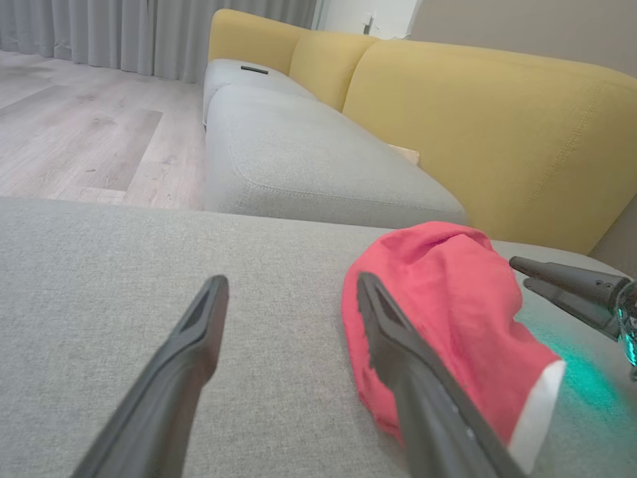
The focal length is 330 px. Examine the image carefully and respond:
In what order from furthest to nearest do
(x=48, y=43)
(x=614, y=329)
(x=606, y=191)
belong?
(x=48, y=43) > (x=606, y=191) > (x=614, y=329)

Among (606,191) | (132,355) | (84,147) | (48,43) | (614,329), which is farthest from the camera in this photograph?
(48,43)

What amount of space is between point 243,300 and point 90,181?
114.4 cm

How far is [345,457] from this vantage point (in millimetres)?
173

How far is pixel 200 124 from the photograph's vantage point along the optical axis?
2.045 m

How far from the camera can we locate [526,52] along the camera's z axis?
1.117 metres

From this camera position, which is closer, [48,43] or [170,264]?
[170,264]

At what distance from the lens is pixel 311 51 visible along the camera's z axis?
213.6 cm

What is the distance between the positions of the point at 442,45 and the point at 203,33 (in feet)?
9.238

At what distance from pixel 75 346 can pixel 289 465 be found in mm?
143

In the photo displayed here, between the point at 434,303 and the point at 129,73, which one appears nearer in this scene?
the point at 434,303

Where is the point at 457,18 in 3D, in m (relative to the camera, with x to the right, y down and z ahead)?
(0.569, -0.908, 1.432)

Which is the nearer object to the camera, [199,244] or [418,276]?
[418,276]

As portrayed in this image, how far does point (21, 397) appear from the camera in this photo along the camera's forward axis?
15.1 centimetres

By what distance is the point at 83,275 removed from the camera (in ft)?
0.776

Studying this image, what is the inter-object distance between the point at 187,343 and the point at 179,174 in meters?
1.394

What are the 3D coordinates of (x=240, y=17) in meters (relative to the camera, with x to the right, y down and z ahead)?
(-0.580, -1.648, 2.471)

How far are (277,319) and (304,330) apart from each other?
0.85 inches

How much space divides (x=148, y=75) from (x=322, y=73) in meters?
2.138

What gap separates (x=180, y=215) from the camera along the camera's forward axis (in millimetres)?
373

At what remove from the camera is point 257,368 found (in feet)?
0.668

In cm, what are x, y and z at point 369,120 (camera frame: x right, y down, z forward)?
(20.1, -47.3, 136.5)

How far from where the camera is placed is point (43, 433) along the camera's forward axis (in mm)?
140
